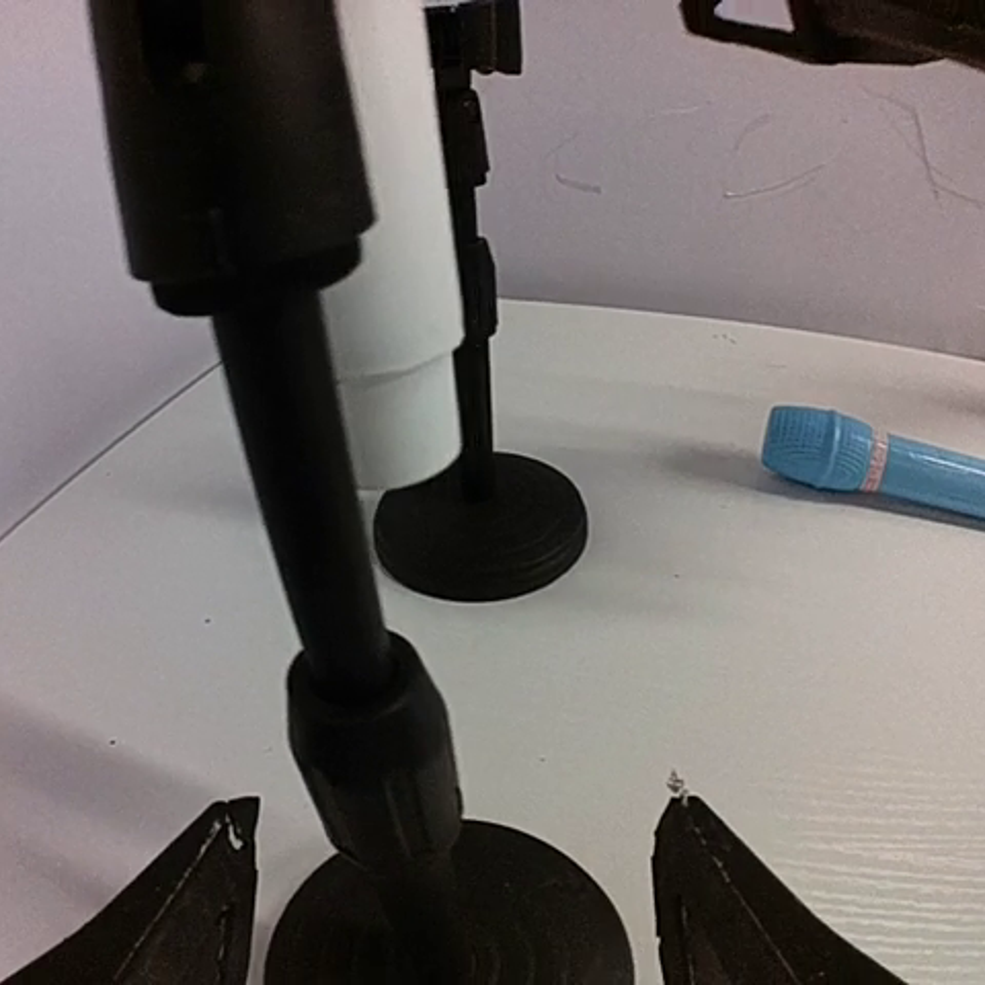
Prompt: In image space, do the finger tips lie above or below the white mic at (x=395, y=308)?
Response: Below

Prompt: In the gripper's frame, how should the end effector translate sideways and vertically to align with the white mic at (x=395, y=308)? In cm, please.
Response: Left 0.9 cm; up 6.8 cm

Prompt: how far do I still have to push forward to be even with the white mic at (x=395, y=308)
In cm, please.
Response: 3.7 cm

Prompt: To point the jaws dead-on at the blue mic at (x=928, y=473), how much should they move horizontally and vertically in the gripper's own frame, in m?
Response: Right 0.263 m; down 0.049 m

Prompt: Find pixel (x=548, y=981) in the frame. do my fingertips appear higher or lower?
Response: Higher

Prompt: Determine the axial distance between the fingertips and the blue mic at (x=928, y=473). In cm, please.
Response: 23.9 cm

